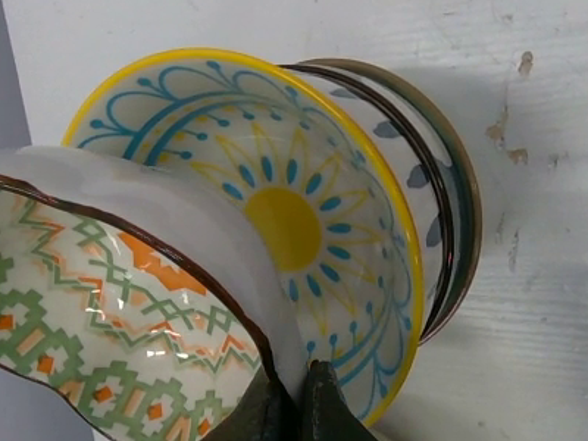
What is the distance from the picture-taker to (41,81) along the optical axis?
0.370 meters

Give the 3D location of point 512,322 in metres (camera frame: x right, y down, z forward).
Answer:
(0.101, 0.047, 0.255)

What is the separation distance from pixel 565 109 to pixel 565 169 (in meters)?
0.024

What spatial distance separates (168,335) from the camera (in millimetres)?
167

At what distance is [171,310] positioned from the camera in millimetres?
166

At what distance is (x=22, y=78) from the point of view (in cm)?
37.7

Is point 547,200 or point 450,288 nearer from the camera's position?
point 450,288

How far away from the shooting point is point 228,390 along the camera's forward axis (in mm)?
157

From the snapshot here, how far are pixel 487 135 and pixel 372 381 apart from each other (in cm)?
13.6

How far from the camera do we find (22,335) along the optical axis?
0.166m

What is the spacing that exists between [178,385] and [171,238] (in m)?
0.070

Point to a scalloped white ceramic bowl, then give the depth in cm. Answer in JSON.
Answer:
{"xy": [90, 309], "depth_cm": 17.0}

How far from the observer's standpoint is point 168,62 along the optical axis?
0.149 meters

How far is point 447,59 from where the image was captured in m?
0.250

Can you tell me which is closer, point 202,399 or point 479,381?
point 202,399

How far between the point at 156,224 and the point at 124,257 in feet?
0.189

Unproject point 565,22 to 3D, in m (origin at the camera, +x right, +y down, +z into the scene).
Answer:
(0.107, -0.078, 0.225)

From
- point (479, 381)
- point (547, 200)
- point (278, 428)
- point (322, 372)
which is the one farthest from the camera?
point (479, 381)

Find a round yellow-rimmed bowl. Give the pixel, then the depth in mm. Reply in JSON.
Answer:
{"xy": [281, 222], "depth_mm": 190}
